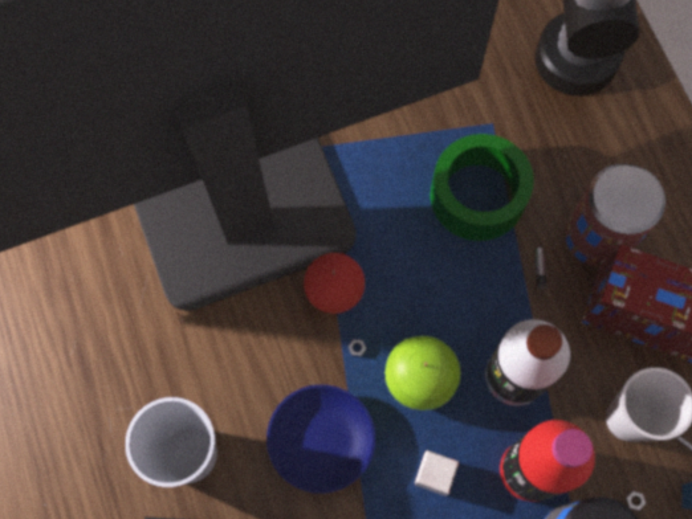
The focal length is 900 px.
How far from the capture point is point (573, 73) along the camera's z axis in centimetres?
102.0

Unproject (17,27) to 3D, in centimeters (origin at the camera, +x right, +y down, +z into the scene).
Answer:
(-21.3, -15.1, 58.7)

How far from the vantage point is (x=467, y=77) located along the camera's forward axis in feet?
2.950

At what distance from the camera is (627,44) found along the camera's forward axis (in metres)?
0.962

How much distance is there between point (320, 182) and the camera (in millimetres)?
1007

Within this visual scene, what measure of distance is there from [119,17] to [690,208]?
26.19 inches

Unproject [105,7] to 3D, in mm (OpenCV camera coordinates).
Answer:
(-160, -167, 603)

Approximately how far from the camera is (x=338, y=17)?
720 millimetres

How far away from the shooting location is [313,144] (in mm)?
1022

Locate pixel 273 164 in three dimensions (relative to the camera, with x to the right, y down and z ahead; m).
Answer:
(-0.081, -0.106, 1.014)

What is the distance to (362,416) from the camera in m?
0.913

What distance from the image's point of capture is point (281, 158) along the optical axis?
3.336 feet

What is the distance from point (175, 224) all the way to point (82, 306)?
0.135 metres

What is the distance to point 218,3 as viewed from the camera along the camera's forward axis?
645mm

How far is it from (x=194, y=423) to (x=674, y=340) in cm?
48.9
